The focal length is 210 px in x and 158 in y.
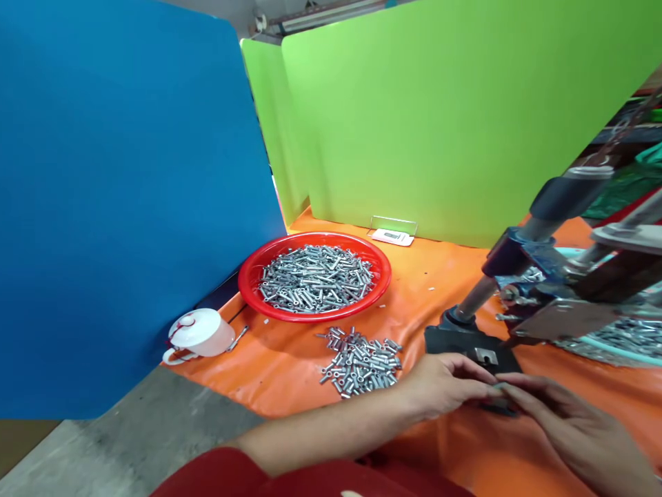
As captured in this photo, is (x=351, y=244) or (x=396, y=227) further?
(x=396, y=227)

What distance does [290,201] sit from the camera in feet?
2.527

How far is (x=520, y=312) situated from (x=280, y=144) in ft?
2.255

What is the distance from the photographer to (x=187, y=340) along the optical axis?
366 millimetres

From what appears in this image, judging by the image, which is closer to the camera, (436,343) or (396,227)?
(436,343)

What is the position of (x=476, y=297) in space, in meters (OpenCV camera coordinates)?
(0.239, 0.109, 0.379)

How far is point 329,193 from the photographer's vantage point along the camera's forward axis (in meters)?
0.740

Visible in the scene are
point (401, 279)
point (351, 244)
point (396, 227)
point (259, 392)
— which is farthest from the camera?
point (396, 227)

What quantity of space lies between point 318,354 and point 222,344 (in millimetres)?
193

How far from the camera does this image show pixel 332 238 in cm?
66.8

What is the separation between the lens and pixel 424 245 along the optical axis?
685 millimetres

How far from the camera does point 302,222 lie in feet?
2.727

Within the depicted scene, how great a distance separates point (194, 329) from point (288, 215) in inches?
22.56

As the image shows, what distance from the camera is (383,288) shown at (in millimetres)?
442

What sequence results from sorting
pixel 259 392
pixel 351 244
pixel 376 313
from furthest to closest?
pixel 351 244 > pixel 376 313 > pixel 259 392

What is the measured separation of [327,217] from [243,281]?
463 mm

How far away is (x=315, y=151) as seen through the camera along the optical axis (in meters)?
0.607

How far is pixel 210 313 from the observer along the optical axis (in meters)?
0.392

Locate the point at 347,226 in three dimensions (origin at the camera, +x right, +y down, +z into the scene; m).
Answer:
(0.059, -0.108, 0.791)

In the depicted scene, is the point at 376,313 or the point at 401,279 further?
the point at 401,279

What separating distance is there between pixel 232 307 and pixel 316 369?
0.267 m

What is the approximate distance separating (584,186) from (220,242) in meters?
0.521

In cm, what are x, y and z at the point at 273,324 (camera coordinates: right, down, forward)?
(-13.0, 22.7, 47.3)
